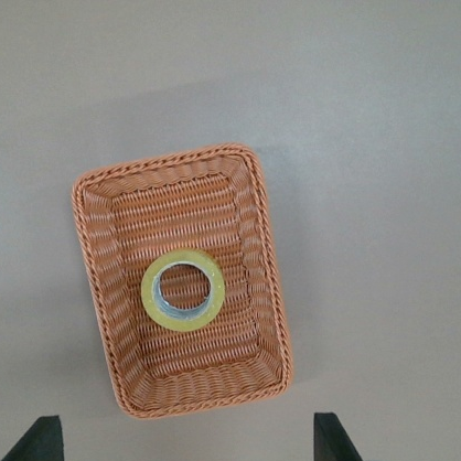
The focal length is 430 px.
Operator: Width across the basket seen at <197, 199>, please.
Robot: about 241 millimeters
